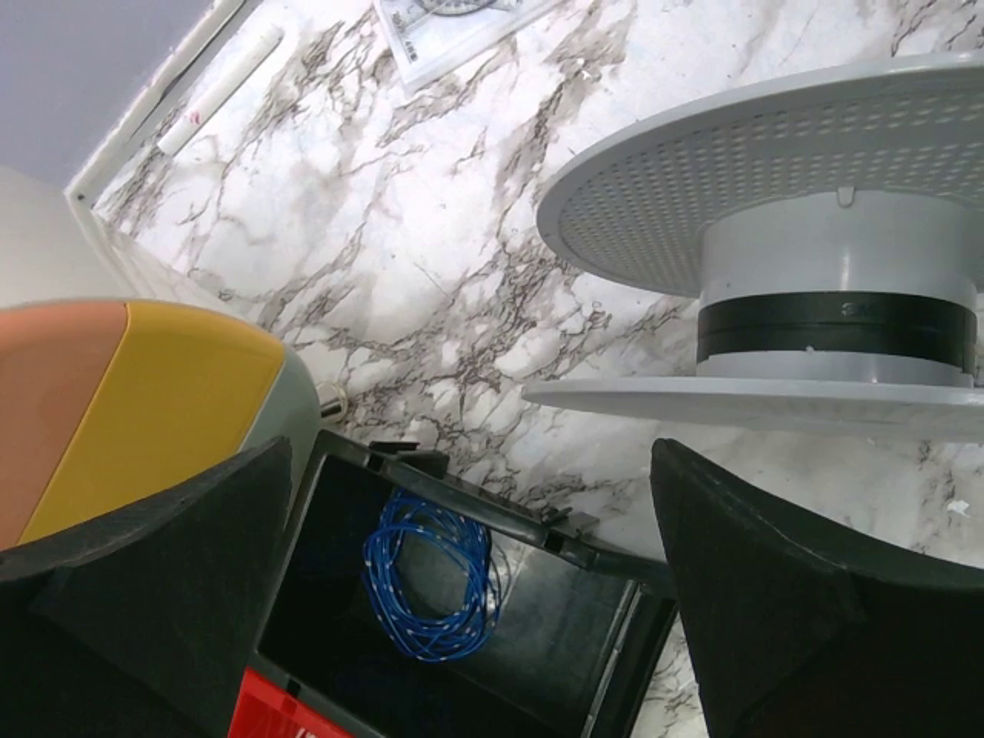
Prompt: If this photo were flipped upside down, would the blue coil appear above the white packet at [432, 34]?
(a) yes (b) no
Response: a

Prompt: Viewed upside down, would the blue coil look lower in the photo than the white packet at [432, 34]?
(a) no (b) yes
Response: a

